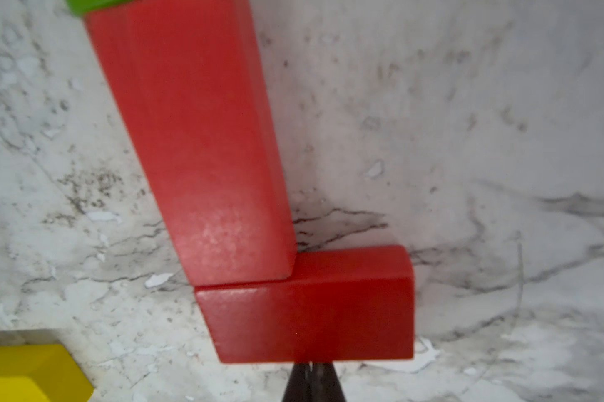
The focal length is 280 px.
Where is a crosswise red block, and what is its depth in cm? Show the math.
Location: (314, 304)
Endpoints: (199, 307), (414, 302)
Size in the image = √((414 - 199)² + (307 - 302)²) = 215 px
Actual size ≈ 5.8 cm
Depth = focal length · actual size / size in the image = 280 · 5.8 / 215 = 7.6 cm
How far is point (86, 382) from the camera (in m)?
0.12
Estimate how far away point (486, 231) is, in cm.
7.7
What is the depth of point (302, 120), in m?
0.07
